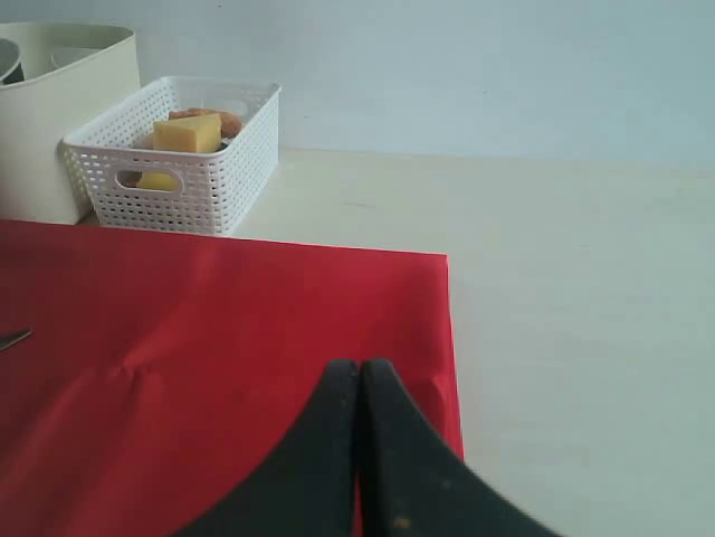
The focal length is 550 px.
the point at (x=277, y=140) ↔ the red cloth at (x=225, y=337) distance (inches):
12
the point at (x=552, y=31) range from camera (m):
0.58
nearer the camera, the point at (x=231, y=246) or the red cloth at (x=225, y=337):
red cloth at (x=225, y=337)
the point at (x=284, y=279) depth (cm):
44
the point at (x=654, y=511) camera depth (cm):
29
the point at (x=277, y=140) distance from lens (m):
0.64
